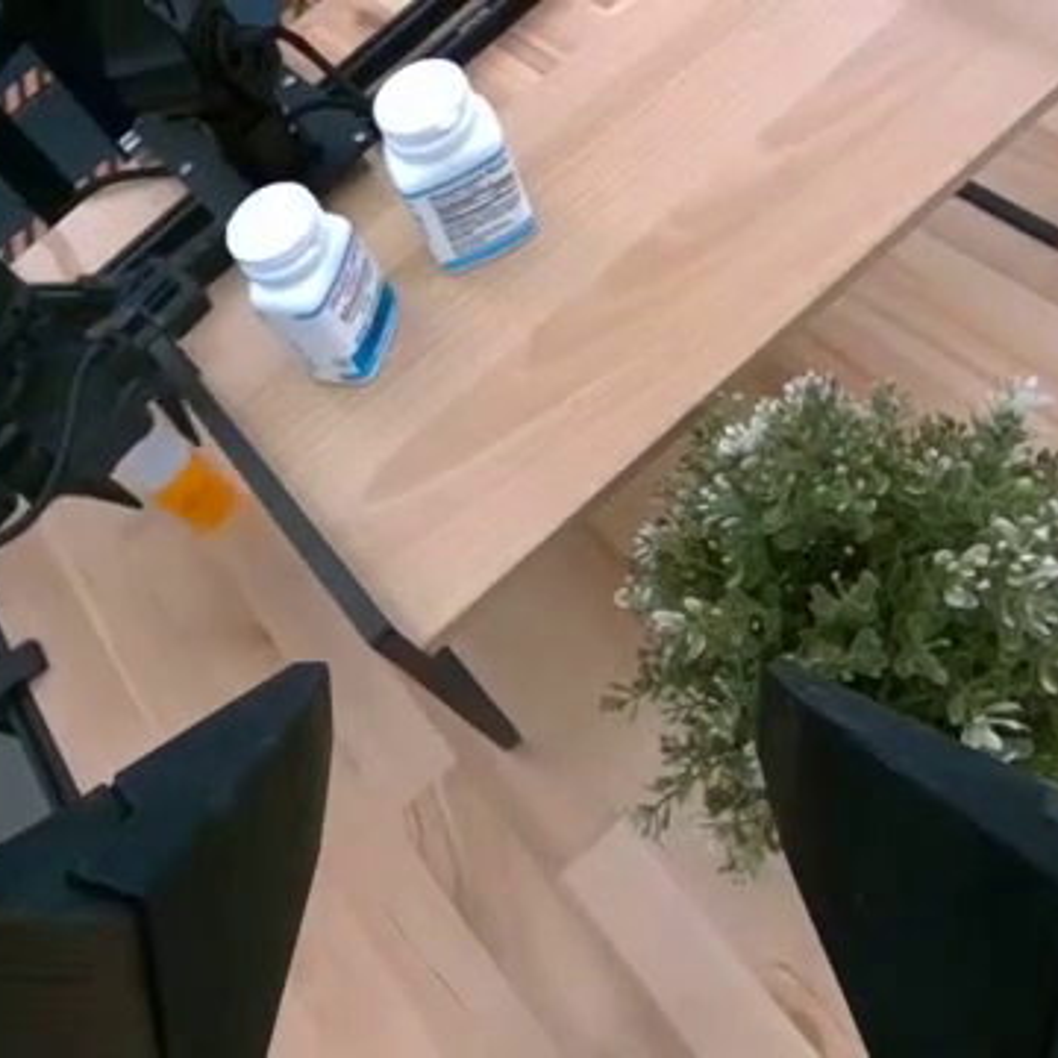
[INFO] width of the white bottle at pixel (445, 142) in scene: 1.9 in
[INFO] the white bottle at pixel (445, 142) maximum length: 3.5 in
